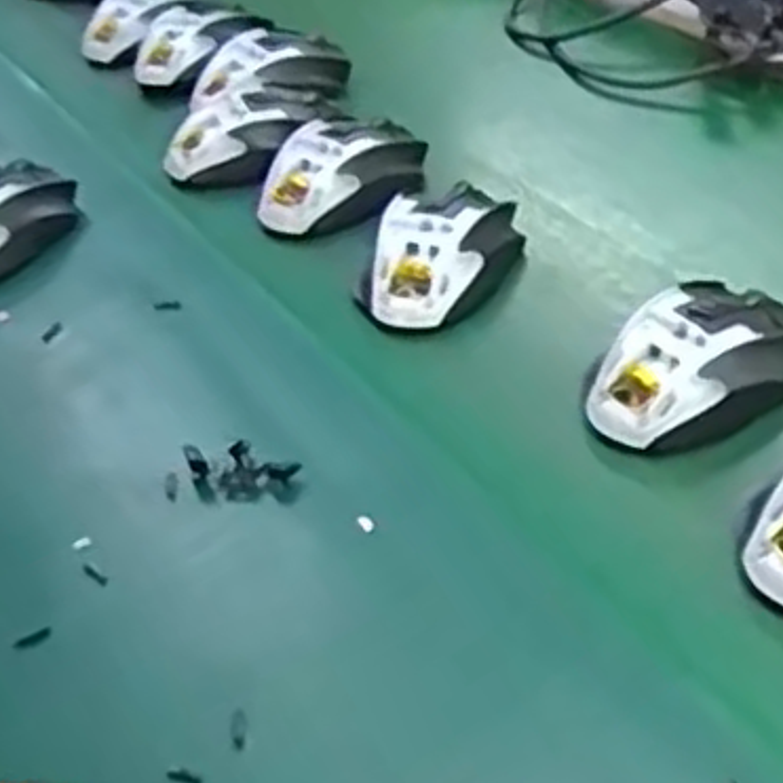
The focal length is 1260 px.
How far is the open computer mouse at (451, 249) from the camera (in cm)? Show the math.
Endpoints: (370, 257), (522, 257)
Physical size ≈ 8.2 cm
Size in the image = 522 − 370 = 152 px
Distance = focal length × physical size / size in the image = 1260 × 8.2 / 152 = 68.0 cm
